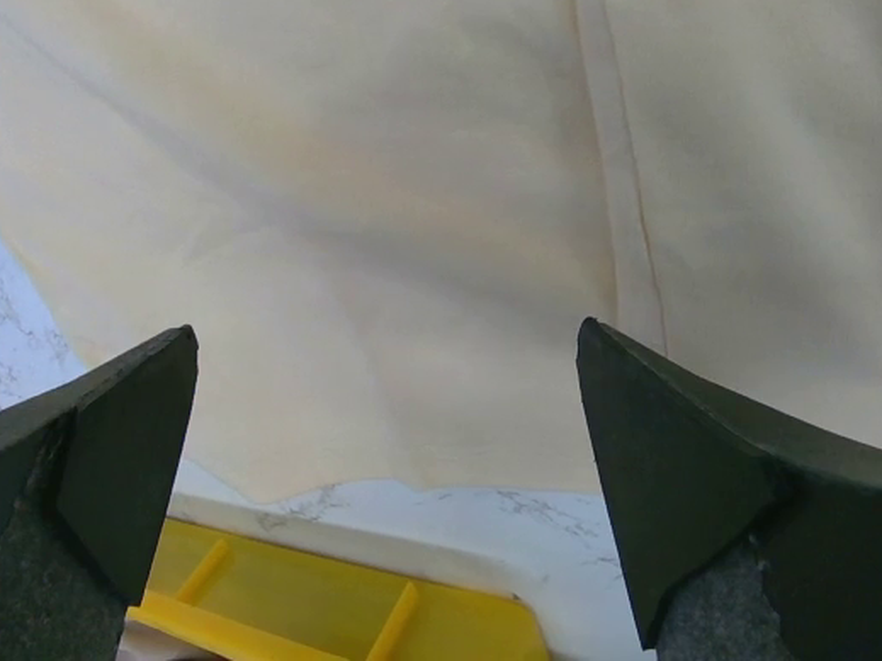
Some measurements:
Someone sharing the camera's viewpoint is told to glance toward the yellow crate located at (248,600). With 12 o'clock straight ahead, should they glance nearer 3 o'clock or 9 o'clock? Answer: 9 o'clock
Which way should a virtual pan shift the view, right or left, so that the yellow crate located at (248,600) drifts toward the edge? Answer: right
